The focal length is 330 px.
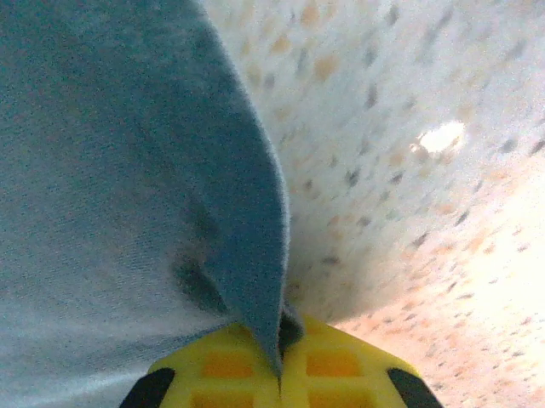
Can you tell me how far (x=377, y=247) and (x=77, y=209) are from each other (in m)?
0.07

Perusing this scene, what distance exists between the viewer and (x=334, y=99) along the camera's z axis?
2.41 inches

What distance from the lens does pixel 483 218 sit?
2.88 inches

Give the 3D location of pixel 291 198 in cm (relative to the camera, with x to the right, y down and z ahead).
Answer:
(0.4, -0.2, 7.3)

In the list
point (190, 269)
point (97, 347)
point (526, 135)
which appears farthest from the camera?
point (97, 347)

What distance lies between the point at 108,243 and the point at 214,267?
0.03 m

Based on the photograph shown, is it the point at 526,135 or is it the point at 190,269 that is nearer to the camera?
the point at 526,135

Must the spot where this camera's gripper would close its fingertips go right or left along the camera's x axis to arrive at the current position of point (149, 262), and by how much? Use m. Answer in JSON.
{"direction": "left", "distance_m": 0.032}

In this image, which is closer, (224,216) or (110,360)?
(224,216)

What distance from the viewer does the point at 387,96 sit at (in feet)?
0.20

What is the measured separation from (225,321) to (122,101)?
0.200 ft

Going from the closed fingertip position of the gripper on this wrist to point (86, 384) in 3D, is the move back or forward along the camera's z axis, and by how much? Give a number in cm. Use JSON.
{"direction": "forward", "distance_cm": 2.2}

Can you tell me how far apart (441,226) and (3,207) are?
0.10 metres

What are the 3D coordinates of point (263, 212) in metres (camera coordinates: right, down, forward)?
(-0.002, 0.001, 0.071)

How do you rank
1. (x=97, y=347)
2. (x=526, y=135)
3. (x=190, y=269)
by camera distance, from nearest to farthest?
(x=526, y=135), (x=190, y=269), (x=97, y=347)

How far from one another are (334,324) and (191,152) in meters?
0.06

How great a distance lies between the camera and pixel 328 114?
0.06 metres

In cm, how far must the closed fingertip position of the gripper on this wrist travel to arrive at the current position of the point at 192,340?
2.7

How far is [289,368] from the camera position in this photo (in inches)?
2.47

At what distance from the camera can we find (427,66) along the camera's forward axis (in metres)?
0.06

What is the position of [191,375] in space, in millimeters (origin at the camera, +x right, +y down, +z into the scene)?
(-15, 31, 60)

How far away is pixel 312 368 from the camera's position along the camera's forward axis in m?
0.07

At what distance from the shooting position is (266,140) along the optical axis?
65 millimetres

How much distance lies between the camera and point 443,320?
91 millimetres

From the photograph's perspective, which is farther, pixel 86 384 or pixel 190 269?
pixel 86 384

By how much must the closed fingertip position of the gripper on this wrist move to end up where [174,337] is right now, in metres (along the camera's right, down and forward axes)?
(-0.031, 0.004, 0.005)
